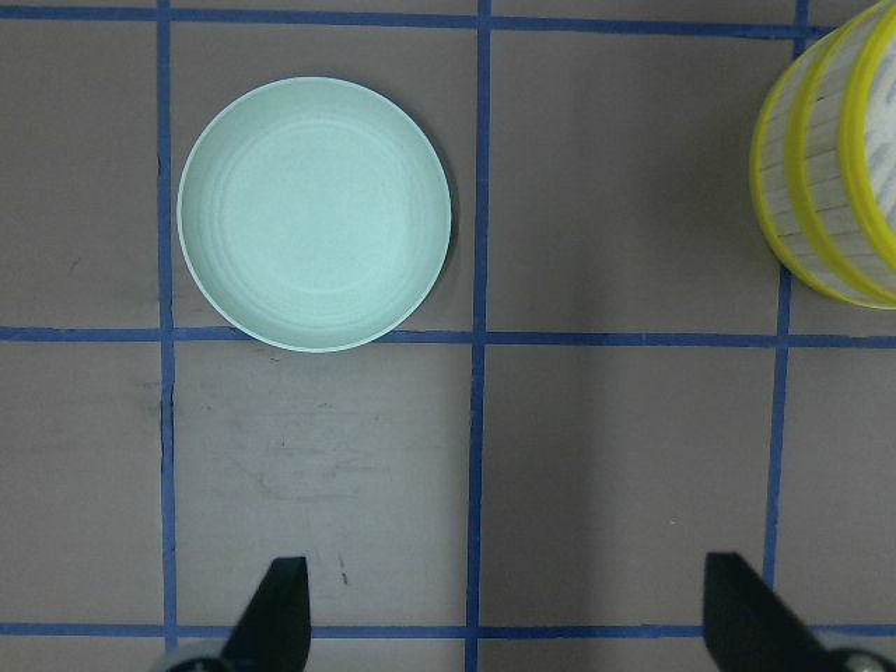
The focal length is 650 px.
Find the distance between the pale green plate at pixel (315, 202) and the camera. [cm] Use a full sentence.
The pale green plate at pixel (315, 202) is at a depth of 49.4 cm.
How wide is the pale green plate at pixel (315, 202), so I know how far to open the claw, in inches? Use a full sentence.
The pale green plate at pixel (315, 202) has a width of 7.8 in.
